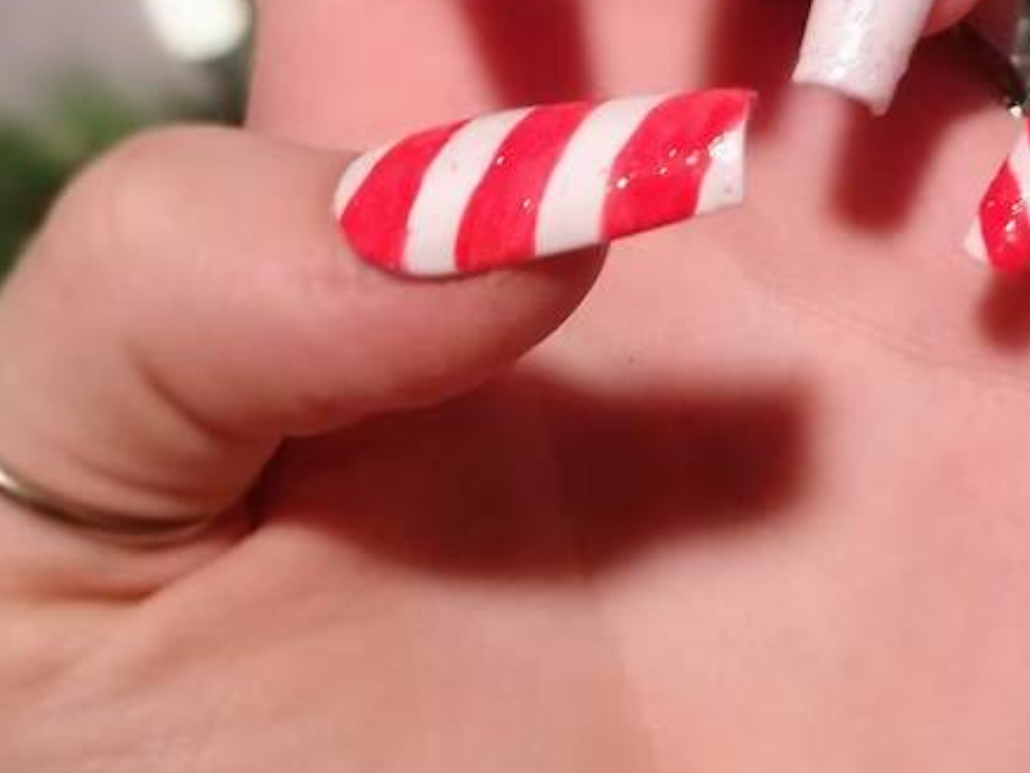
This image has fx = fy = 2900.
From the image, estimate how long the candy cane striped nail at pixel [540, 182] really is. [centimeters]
~2.6 cm.
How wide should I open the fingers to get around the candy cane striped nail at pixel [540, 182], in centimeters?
~1.0 cm.
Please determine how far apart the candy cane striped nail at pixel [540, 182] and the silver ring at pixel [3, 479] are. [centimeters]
~4.3 cm.
